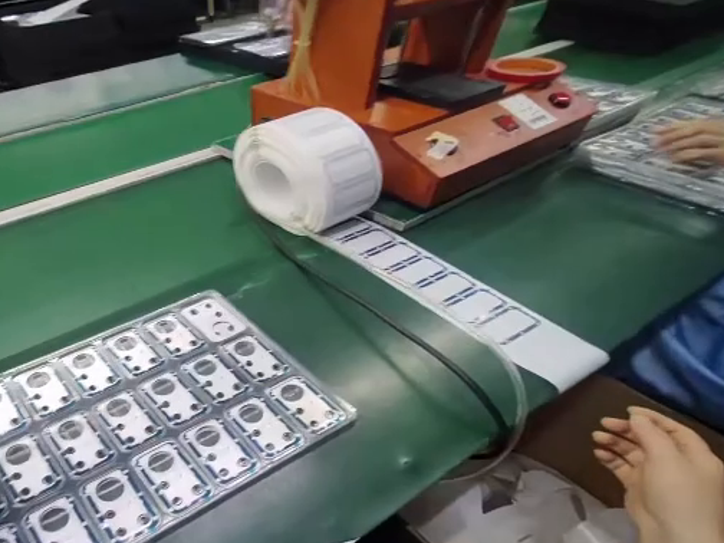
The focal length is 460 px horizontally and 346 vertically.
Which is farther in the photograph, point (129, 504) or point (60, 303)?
point (60, 303)

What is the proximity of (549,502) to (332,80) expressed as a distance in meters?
0.93

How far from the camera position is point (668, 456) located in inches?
15.49

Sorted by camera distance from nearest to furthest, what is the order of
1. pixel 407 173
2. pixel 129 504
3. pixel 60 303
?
1. pixel 129 504
2. pixel 60 303
3. pixel 407 173

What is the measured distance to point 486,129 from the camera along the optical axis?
0.66 m

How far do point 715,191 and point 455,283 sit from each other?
0.40 metres

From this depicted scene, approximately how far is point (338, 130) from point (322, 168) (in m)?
0.06

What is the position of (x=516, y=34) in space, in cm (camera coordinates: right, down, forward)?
(36.6, -79.4, 146.2)

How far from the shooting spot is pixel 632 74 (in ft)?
4.89

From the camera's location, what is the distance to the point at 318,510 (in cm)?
31.4

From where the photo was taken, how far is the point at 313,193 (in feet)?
1.75

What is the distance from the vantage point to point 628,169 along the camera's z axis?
0.76 m

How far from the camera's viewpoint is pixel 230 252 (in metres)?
0.55

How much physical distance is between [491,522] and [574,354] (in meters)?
0.49

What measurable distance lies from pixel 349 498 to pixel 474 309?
0.942 feet

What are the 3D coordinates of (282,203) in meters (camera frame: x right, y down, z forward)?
(-0.099, -0.108, 0.568)

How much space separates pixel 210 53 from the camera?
1214 mm

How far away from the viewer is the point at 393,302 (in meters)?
0.52

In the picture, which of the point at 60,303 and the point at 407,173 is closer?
the point at 60,303

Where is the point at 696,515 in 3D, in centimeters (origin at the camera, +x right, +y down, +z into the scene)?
(22.8, 22.7, 35.4)

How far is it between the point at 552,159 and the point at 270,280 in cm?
50.2

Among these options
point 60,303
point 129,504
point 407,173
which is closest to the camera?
point 129,504
